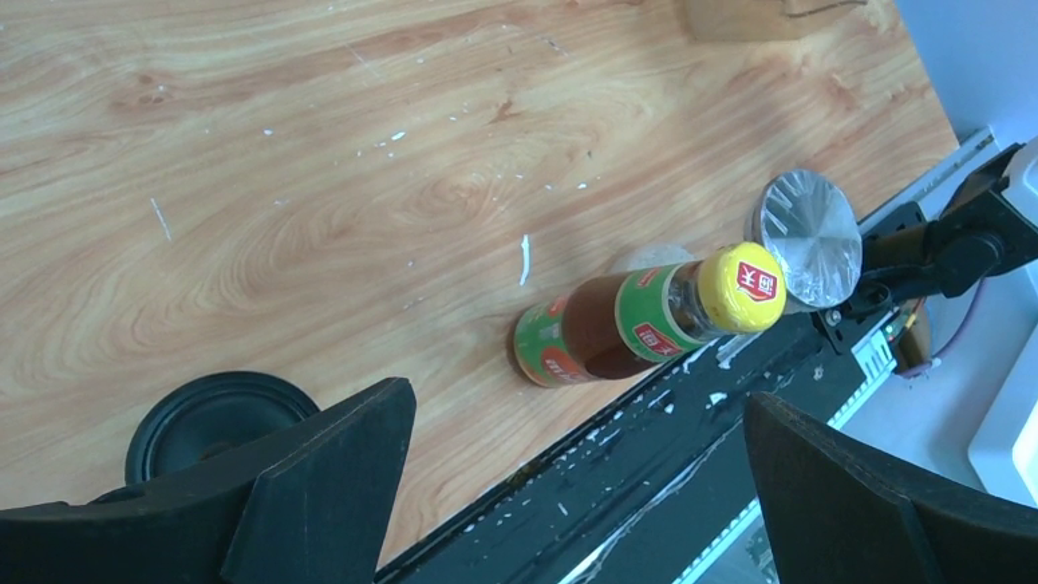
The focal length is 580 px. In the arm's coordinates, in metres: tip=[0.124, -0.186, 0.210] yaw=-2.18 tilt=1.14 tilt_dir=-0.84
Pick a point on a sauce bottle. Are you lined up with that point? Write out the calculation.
Sauce bottle: pixel (636, 318)
Spot straight below the gripper: (415, 424)
Gap right in the picture: about 0.059 m
Gap up in the picture: about 0.041 m
Picture right, in the arm's axes = (cos(yaw), sin(yaw)) = (cos(-2.18), sin(-2.18)) = (-0.572, -0.820)
Picture up, in the arm's axes = (-sin(yaw), cos(yaw)) = (0.820, -0.572)
Move = gap right * picture right + gap up * picture up = 0.059 * (-0.572, -0.820) + 0.041 * (0.820, -0.572) = (0.000, -0.072) m
Goal = tip + move = (0.124, -0.186) + (0.000, -0.072) = (0.124, -0.258) m
Length of the move = sqrt(0.000^2 + (-0.072)^2) = 0.072 m
Lined up (within 0.02 m)? 0.072 >= 0.02, so no
